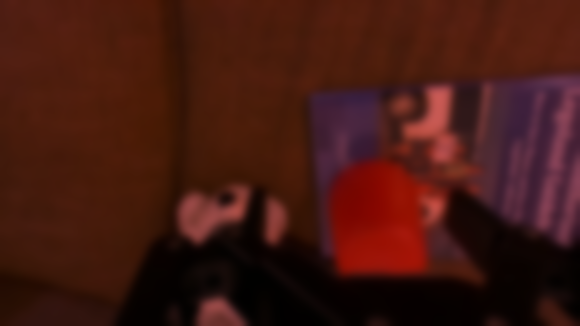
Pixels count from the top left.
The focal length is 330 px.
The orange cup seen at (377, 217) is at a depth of 21.5 cm.
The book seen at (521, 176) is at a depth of 25.8 cm.
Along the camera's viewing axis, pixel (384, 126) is 26.1 cm out.
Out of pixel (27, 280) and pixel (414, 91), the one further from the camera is pixel (27, 280).
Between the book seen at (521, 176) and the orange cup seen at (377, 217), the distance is 13.3 cm.
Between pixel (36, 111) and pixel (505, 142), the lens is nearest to pixel (505, 142).
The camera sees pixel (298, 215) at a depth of 30.8 cm.
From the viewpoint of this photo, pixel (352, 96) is 25.7 cm away.
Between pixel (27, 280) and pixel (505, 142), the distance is 52.1 cm.
